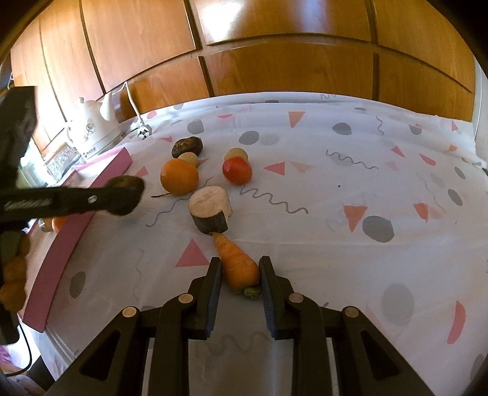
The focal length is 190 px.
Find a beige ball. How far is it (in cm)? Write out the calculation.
Position in the image: (236, 151)
Endpoints: (225, 154), (247, 154)
Apparent span = 247 - 225 = 22 px
Real span ≈ 2.4 cm
Depth = focal length × real span / apparent span = 190 × 2.4 / 22 = 20.7 cm
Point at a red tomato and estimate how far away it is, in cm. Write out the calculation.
Position in the image: (236, 169)
Endpoints: (226, 160), (248, 181)
Apparent span = √((248 - 226)² + (181 - 160)²) = 30 px
Real span ≈ 2.9 cm
Depth = focal length × real span / apparent span = 190 × 2.9 / 30 = 18.4 cm
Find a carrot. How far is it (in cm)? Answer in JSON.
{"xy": [241, 271], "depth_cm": 10.6}
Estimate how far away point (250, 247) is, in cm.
13.4
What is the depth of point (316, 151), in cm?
20.5
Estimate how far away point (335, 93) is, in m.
0.309
